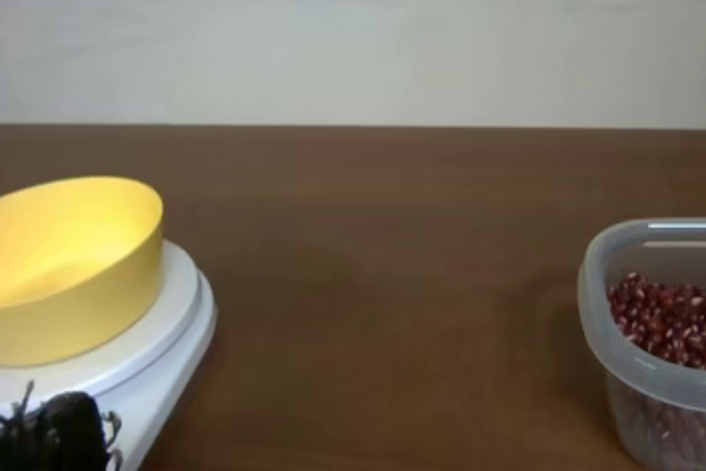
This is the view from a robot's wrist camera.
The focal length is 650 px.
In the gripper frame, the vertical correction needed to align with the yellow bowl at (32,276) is 4.8 inches down.
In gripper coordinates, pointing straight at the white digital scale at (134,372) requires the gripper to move down.
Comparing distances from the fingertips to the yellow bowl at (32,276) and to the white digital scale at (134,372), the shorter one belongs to the white digital scale.
